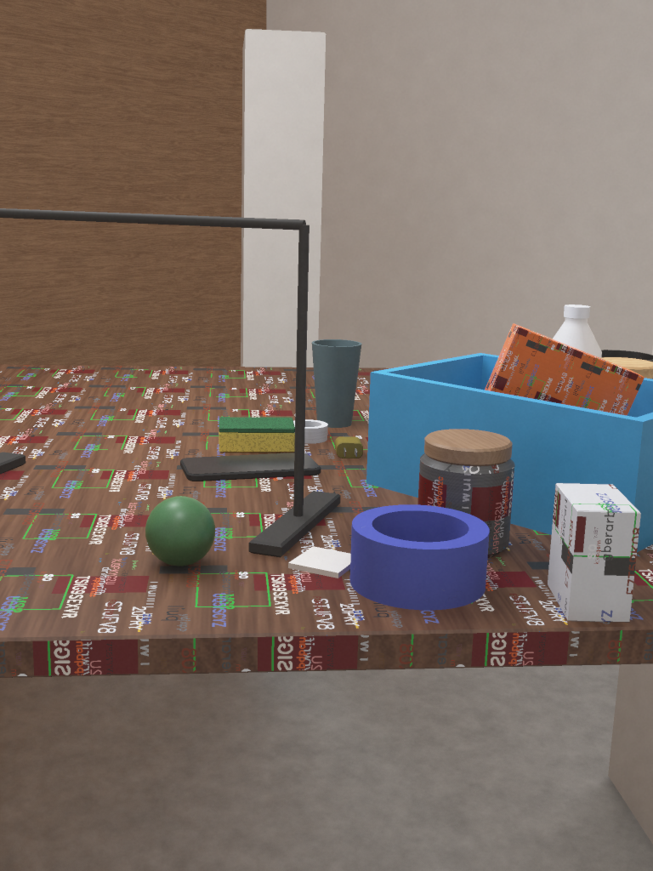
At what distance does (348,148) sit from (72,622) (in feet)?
12.779

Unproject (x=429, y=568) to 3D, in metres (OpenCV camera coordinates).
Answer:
(0.076, 0.098, 0.744)

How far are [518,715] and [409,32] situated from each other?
2.886m

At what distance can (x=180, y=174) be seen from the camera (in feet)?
14.101

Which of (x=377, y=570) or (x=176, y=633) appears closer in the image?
(x=176, y=633)

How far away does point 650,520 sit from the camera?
894 mm

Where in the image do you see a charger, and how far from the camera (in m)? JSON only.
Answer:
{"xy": [349, 447], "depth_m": 1.166}

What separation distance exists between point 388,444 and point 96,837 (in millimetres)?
1131

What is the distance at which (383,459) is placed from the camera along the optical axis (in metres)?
1.051

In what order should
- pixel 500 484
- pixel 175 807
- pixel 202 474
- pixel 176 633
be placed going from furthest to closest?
pixel 175 807
pixel 202 474
pixel 500 484
pixel 176 633

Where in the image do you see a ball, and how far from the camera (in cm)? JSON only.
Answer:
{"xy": [180, 531], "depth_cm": 79.6}

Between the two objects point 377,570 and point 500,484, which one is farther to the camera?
point 500,484

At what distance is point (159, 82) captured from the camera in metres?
4.127

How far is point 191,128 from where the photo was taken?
4.301m

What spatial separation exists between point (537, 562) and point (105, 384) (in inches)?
35.11

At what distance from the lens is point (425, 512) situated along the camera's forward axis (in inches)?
32.64

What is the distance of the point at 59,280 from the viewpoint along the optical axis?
3.922 meters

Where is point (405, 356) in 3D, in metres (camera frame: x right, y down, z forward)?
(0.342, -0.338, 4.338)

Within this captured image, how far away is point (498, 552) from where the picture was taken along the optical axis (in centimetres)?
86.2
